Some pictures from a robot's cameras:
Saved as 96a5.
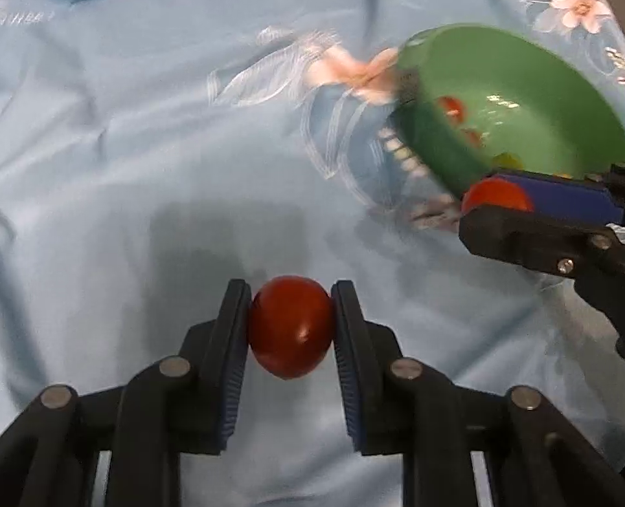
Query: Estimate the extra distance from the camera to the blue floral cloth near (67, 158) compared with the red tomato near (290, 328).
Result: approx. 0.111 meters
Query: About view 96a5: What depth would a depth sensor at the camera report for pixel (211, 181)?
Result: approx. 0.257 meters
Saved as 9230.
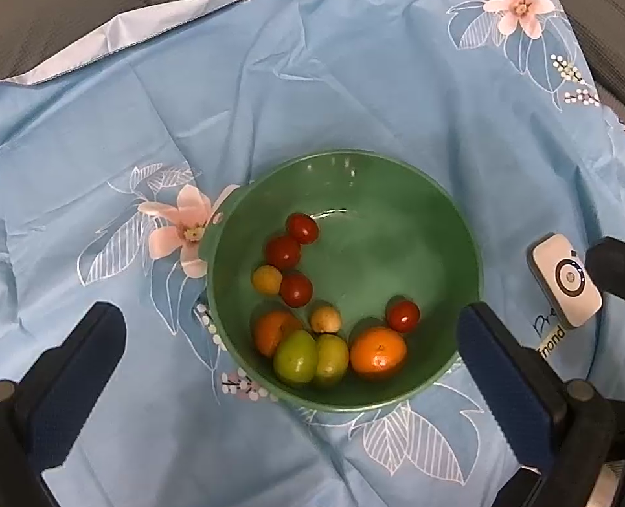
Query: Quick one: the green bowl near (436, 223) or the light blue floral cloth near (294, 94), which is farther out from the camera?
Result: the light blue floral cloth
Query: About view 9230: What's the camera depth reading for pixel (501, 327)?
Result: approx. 0.096 meters
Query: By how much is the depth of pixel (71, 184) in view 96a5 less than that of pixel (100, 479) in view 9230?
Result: 0.058 meters
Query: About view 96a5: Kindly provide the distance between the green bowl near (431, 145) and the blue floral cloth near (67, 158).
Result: approx. 0.240 meters
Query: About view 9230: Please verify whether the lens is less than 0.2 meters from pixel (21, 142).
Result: no
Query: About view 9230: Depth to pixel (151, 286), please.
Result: approx. 0.343 meters
